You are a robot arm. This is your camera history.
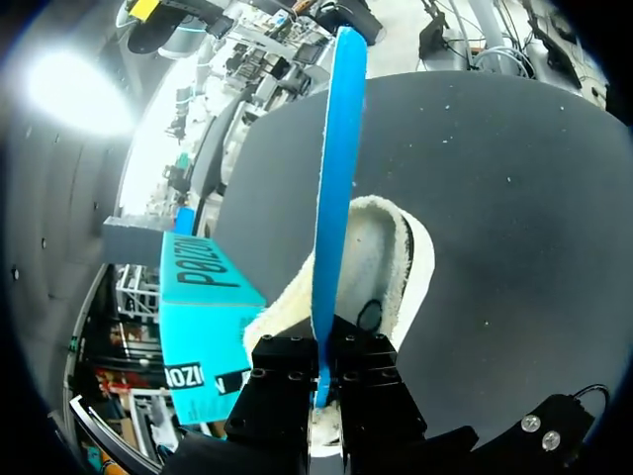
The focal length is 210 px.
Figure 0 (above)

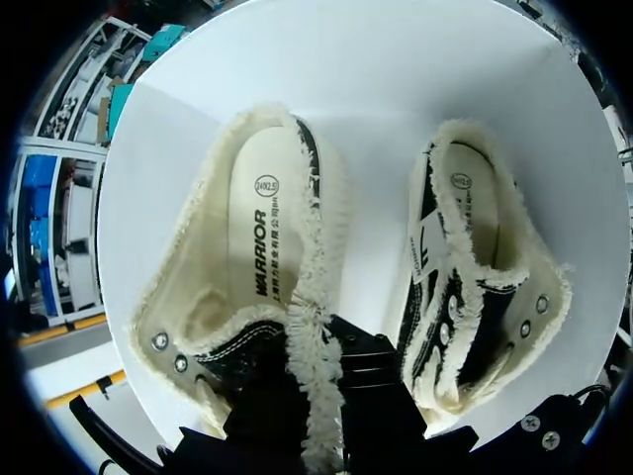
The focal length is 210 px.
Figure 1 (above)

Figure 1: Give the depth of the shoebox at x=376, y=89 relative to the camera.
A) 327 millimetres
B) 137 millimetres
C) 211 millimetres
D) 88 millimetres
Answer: B
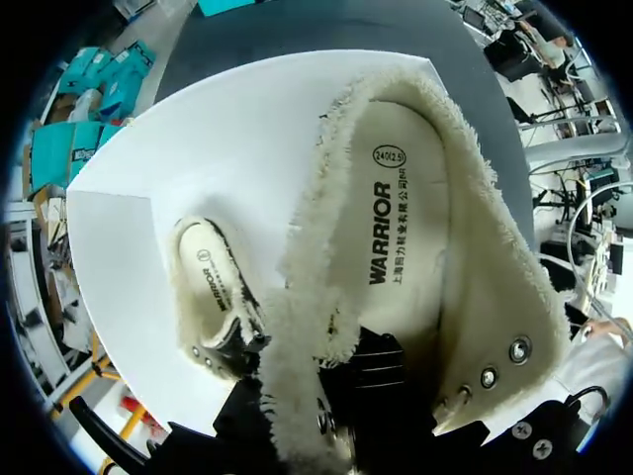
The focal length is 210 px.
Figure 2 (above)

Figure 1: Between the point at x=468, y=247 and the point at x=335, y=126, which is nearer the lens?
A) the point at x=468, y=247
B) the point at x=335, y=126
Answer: A
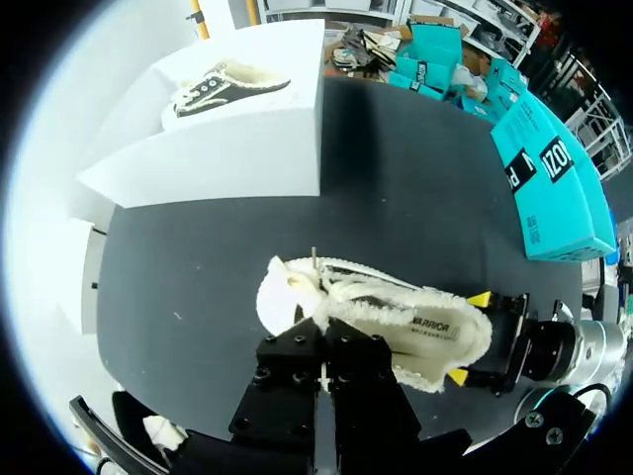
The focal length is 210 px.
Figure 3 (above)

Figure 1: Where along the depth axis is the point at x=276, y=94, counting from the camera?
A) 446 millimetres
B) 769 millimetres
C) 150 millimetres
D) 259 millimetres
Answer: C
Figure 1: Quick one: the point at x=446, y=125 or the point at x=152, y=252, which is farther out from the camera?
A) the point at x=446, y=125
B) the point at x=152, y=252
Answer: B
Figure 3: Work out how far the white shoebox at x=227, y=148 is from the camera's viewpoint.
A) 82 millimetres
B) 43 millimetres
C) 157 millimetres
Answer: C
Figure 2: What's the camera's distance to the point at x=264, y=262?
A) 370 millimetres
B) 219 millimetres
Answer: B
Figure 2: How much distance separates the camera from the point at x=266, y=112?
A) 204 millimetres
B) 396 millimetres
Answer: A
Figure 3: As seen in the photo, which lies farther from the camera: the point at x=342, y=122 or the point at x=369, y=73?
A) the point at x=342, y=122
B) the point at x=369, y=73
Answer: B
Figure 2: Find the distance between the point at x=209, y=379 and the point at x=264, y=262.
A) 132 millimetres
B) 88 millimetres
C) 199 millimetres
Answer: C
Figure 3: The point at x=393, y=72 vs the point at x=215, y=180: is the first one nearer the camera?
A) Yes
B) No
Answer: B
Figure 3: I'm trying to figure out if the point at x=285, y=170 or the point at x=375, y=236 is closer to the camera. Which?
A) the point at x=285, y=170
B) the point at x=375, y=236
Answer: A
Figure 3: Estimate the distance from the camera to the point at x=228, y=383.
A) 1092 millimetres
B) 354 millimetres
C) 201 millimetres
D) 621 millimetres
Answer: C
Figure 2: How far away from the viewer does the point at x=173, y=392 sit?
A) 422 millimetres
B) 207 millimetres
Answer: B
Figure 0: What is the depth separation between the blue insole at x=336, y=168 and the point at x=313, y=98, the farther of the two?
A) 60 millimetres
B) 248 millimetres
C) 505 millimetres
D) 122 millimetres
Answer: B
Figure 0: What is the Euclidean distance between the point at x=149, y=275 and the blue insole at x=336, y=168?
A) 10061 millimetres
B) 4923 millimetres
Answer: B
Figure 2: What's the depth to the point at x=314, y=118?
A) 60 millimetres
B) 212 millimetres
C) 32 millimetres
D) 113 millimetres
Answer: B
